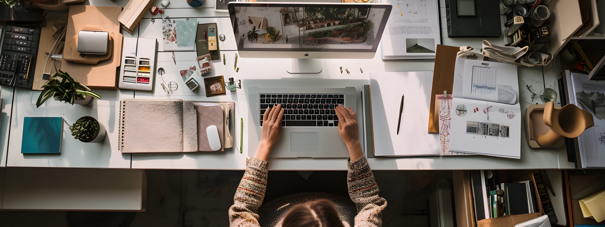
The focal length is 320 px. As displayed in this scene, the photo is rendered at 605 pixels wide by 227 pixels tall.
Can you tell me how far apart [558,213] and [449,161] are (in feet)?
1.74

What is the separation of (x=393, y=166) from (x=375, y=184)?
9 cm

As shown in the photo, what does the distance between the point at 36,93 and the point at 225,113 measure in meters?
0.71

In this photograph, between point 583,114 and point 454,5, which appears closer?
point 583,114

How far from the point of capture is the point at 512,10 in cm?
120

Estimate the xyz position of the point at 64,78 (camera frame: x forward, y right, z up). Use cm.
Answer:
(105, -79, 12)

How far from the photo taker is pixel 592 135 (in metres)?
1.14

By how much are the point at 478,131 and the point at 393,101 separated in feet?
1.05

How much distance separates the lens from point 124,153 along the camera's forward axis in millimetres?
1138

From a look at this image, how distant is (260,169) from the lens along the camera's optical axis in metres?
1.10

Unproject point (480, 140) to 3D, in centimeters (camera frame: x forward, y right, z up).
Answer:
(113, 64, -10)

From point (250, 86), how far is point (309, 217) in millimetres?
527

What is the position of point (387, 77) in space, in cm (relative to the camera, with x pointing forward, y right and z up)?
(120, 33, 14)

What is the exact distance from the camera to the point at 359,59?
1240 mm

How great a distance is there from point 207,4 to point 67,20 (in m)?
0.55

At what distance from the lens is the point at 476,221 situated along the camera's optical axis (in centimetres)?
119

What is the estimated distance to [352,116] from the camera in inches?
45.1

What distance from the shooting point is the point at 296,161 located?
1137mm

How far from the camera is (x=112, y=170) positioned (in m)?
1.25
